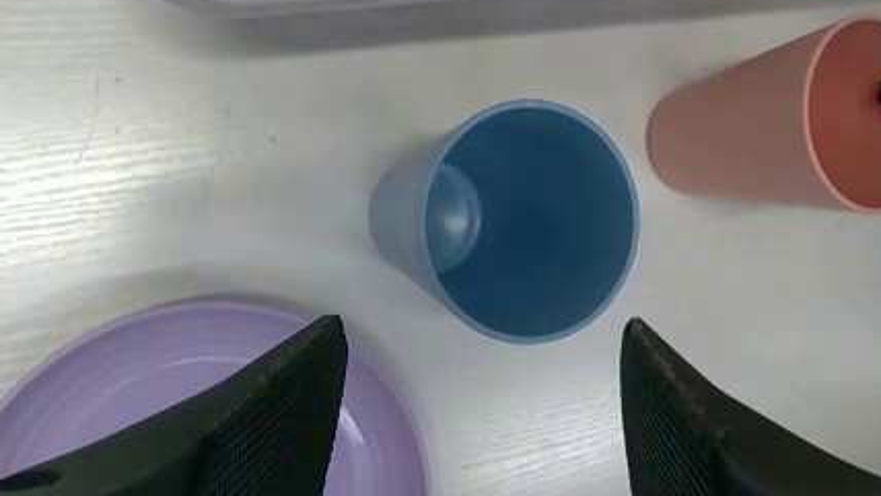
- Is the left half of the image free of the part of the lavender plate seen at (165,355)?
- No
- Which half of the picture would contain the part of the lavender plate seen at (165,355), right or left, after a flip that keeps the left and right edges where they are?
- Left
